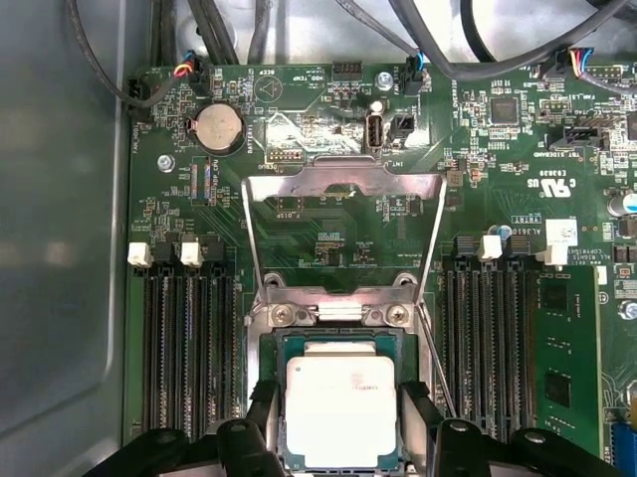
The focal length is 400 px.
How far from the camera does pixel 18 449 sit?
0.11 m

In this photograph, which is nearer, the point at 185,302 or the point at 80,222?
the point at 80,222

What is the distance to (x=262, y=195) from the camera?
169 mm

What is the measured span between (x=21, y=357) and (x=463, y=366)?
0.505 ft

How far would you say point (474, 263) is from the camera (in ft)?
0.52

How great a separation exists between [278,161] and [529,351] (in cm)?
12.9

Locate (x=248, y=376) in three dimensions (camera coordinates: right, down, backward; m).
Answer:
(-0.028, 0.055, -0.163)

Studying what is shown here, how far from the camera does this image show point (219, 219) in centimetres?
16.9

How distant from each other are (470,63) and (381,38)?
0.04m

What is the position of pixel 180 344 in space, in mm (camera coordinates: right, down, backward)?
(-56, 42, -163)

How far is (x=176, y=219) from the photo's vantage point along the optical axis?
0.17 meters

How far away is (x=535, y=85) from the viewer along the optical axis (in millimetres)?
170

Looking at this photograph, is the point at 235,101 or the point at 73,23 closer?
the point at 73,23

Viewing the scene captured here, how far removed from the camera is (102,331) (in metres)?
0.15

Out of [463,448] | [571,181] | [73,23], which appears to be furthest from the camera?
[571,181]

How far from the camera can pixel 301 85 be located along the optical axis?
17.2 cm

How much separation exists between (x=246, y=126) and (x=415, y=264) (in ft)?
0.31

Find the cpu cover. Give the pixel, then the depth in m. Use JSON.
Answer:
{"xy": [298, 180], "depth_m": 0.167}
